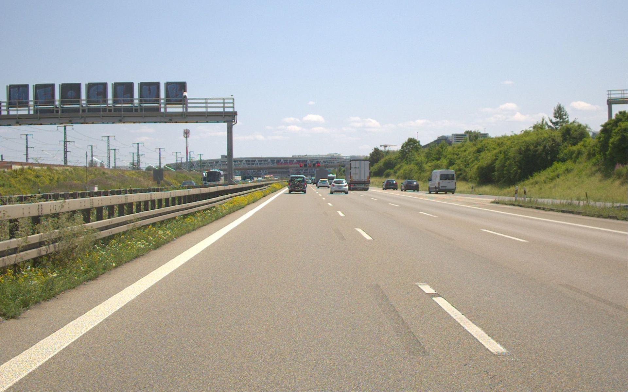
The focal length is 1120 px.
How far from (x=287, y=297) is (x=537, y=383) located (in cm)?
613

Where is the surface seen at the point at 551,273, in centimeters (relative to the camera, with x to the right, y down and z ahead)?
(382, 129, 1782)

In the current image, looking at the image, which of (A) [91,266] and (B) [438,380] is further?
(A) [91,266]

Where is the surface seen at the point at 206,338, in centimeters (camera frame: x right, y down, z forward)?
(-99, 137, 1053)

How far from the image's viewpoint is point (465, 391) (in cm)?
803

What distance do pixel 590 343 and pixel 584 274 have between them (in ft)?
25.0

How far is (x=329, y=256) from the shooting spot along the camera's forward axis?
21236 millimetres

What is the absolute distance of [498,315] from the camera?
12.5 meters

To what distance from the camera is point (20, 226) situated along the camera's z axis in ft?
52.7

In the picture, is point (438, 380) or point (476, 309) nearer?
point (438, 380)

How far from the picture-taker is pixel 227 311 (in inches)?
500

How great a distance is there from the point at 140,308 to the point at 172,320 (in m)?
1.10

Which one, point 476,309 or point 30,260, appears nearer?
point 476,309

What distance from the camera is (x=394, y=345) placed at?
401 inches

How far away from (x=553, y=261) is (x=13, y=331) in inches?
471

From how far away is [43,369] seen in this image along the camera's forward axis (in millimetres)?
8819

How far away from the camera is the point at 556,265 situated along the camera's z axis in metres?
19.5

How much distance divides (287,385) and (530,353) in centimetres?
253

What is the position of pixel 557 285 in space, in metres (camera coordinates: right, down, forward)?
(3.47, 1.32, 15.86)

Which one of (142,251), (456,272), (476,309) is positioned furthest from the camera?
(142,251)

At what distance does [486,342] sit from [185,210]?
873 inches

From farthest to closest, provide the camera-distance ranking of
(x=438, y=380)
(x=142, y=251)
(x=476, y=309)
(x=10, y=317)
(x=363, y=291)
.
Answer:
(x=142, y=251) → (x=363, y=291) → (x=476, y=309) → (x=10, y=317) → (x=438, y=380)

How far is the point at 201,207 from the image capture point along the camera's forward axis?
35626mm
